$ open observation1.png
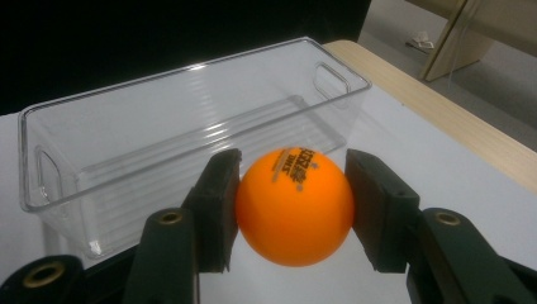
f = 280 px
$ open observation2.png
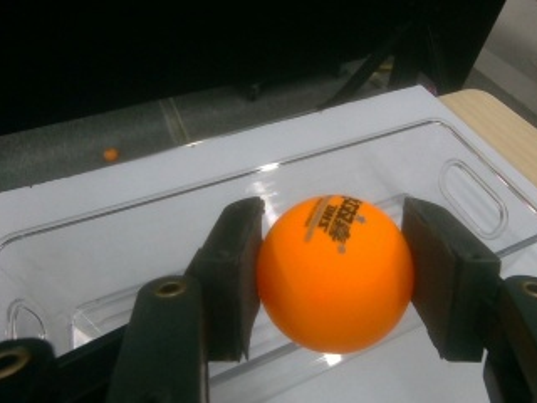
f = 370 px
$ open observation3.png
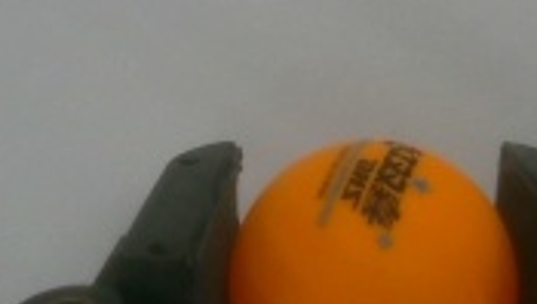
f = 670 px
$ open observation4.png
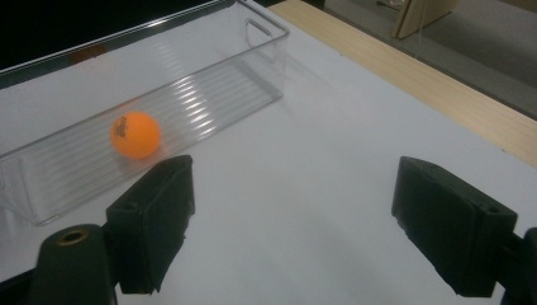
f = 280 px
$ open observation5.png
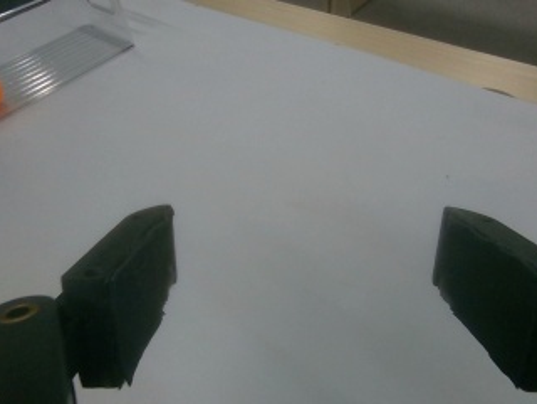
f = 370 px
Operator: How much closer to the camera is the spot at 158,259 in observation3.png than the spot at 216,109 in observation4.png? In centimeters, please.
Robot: 19 centimeters.
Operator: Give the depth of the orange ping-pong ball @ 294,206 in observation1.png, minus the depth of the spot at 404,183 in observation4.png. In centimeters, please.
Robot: -2 centimeters.
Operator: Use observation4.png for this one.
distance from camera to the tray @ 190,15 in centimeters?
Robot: 27 centimeters.
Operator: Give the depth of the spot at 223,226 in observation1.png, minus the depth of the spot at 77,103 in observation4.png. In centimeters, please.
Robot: -19 centimeters.
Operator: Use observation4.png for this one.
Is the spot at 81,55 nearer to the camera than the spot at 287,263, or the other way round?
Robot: The spot at 287,263.
